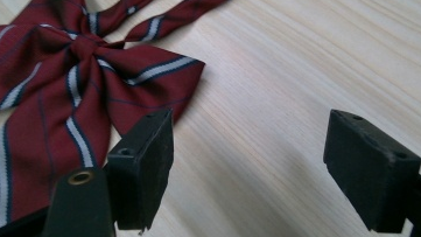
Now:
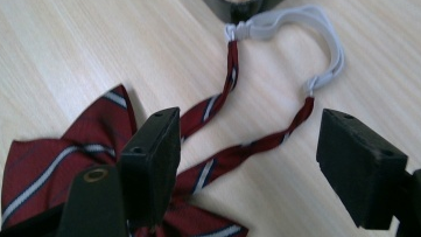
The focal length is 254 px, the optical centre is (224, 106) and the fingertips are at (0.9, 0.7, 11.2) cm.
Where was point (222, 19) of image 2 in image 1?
out of view
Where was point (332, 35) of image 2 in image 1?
out of view
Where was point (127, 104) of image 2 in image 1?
out of view
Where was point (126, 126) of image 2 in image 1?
[75, 5]
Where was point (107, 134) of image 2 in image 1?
[56, 15]
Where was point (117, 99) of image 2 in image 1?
out of view
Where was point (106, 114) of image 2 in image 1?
out of view
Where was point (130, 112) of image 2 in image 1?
out of view
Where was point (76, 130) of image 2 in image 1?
[24, 15]
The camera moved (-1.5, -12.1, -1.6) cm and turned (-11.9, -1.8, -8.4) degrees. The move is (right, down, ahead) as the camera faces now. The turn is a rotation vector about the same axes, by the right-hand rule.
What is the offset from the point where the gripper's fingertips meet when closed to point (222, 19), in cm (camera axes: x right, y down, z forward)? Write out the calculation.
In image 1: out of view, so can't triangulate
Estimated depth ≈ 17.2 cm
Right of the camera = (x - centre x) * depth / focal length = (222 - 224) * 17.2 / 254 = -0.1 cm
Down from the camera = (y - centre y) * depth / focal length = (19 - 106) * 17.2 / 254 = -5.9 cm
From the fingertips = (right, down, depth) - fingertips = (-0.1, -5.9, 17.2) - (0.9, 0.7, 11.2) = (-1.0, -6.6, 6.0) cm
If I closed now, would that point be between the fingertips? no
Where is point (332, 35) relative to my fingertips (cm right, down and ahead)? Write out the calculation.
In image 1: out of view, so can't triangulate
Estimated depth ≈ 16.3 cm
Right of the camera = (x - centre x) * depth / focal length = (332 - 224) * 16.3 / 254 = 6.9 cm
Down from the camera = (y - centre y) * depth / focal length = (35 - 106) * 16.3 / 254 = -4.6 cm
From the fingertips = (right, down, depth) - fingertips = (6.9, -4.6, 16.3) - (0.9, 0.7, 11.2) = (6.0, -5.3, 5.1) cm
If I closed now, would that point be between the fingertips? no
